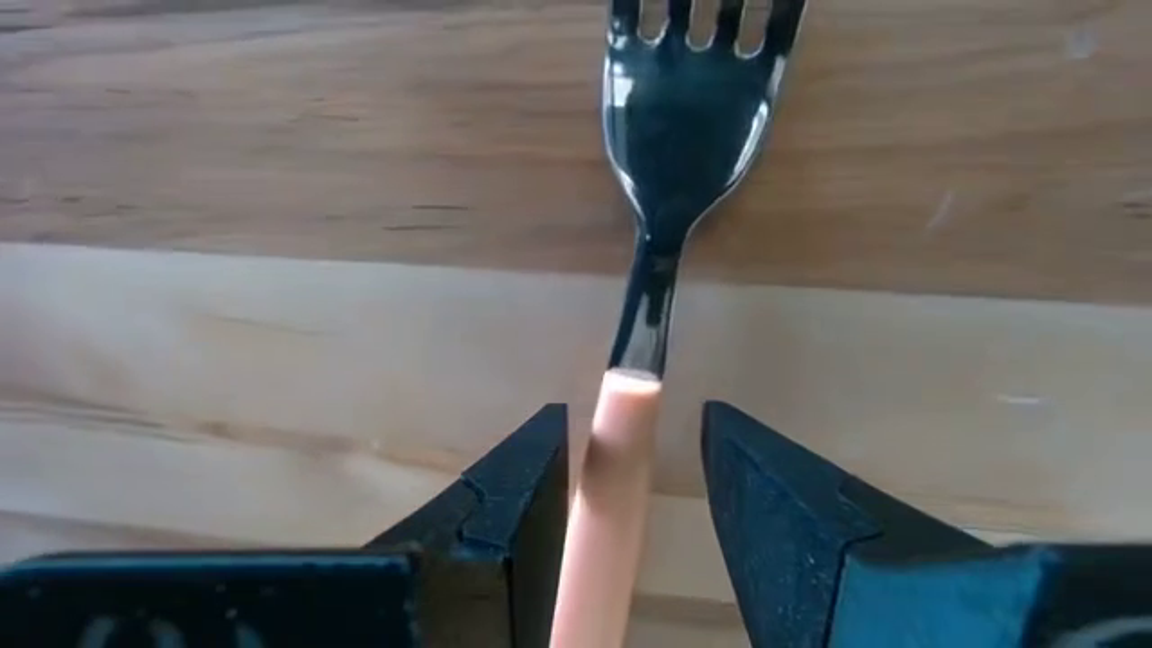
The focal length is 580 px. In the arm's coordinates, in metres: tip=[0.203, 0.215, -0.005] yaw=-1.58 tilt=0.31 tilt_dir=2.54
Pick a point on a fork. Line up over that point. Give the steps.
Fork: at (652, 270)
Where the gripper would land: (643, 423)
Gap right in the picture ≈ -0.001 m
Gap up in the picture ≈ 0.031 m
Picture right, in the arm's axes = (cos(yaw), sin(yaw)) = (cos(-1.58), sin(-1.58)) = (-0.009, -1.000)
Picture up, in the arm's axes = (-sin(yaw), cos(yaw)) = (1.000, -0.009)
Move = gap right × picture right + gap up × picture up = -0.001 × (-0.009, -1.000) + 0.031 × (1.000, -0.009) = (0.031, 0.001) m
Target = tip + move = (0.203, 0.215) + (0.031, 0.001) = (0.234, 0.216) m
Distance to move = √(0.031² + 0.001²) = 0.031 m
Already lined up (within 0.02 m)? 0.031 ≥ 0.02, so no
